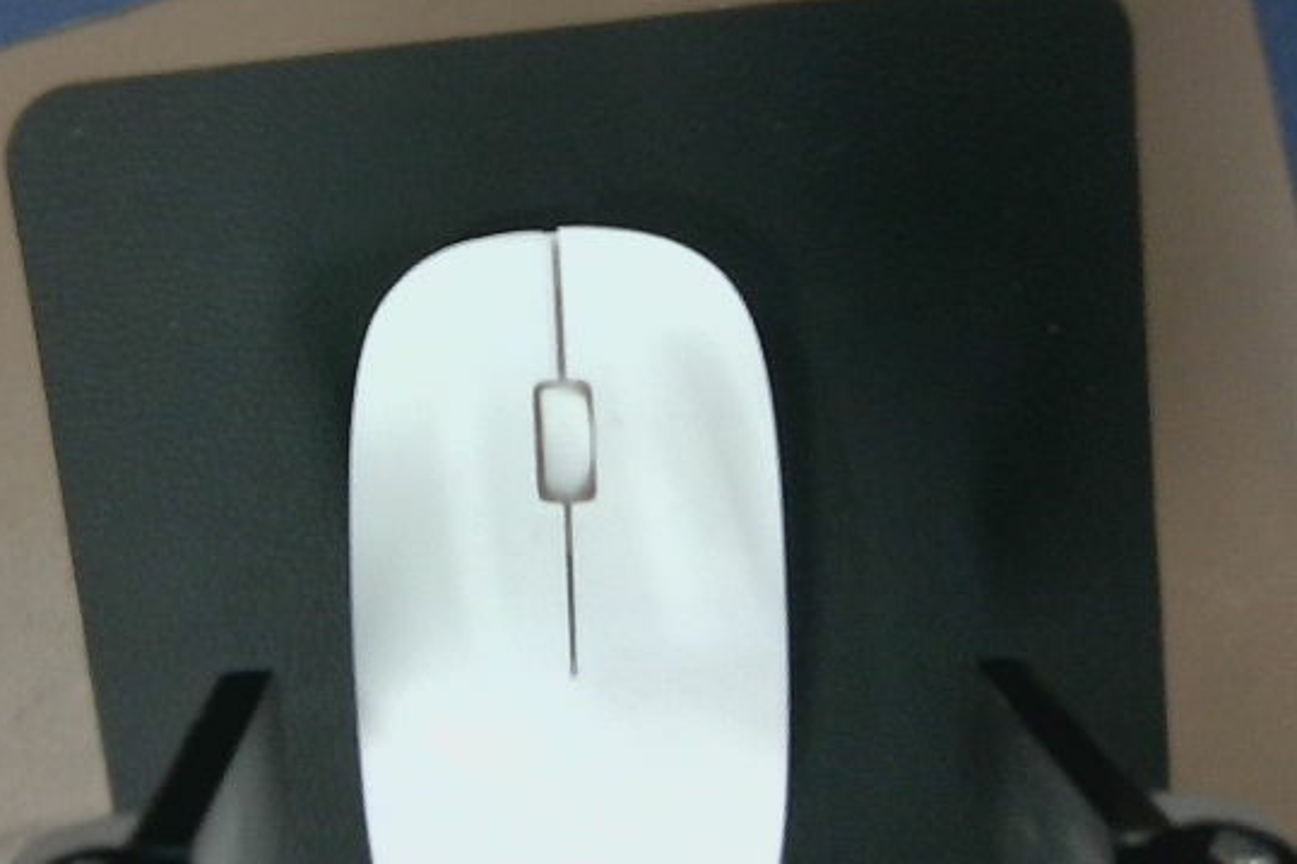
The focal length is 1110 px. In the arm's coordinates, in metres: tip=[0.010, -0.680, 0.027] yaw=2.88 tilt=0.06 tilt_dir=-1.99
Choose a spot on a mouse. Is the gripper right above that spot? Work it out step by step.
Mouse: pixel (571, 605)
Going straight down, the gripper lands at: (616, 697)
Offset right in the picture ≈ -0.007 m
Offset up in the picture ≈ 0.014 m
Picture right, in the arm's axes = (cos(yaw), sin(yaw)) = (cos(2.88), sin(2.88)) = (-0.966, 0.259)
Picture up, in the arm's axes = (-sin(yaw), cos(yaw)) = (-0.259, -0.966)
Move = offset right × picture right + offset up × picture up = -0.007 × (-0.966, 0.259) + 0.014 × (-0.259, -0.966) = (0.003, -0.015) m
Target = tip + move = (0.010, -0.680) + (0.003, -0.015) = (0.013, -0.695) m
Length of the move = √(0.003² + (-0.015)²) = 0.015 m
Lined up (within 0.02 m)? 0.015 < 0.02, so yes
